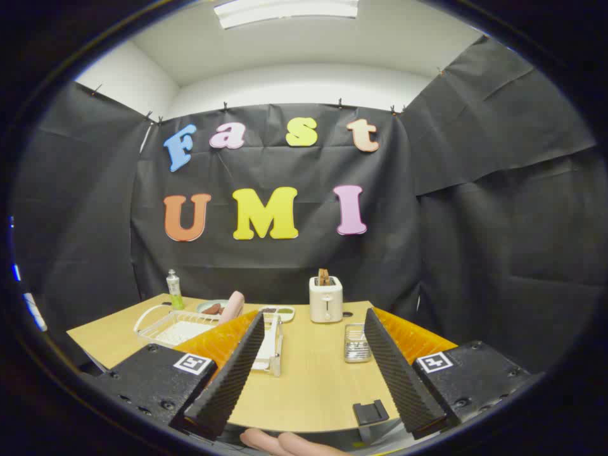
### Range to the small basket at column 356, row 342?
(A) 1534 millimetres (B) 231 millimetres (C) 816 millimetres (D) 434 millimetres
D

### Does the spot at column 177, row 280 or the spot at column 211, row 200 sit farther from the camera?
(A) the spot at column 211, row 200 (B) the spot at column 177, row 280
A

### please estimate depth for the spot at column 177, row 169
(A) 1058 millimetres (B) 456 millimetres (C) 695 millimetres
A

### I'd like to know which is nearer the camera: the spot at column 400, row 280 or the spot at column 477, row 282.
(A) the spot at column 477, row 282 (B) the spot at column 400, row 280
A

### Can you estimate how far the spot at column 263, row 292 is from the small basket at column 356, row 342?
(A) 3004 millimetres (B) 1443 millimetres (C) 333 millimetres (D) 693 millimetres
D

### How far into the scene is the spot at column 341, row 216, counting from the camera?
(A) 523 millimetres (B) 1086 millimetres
B

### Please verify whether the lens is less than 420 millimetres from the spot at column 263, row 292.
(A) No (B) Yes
A

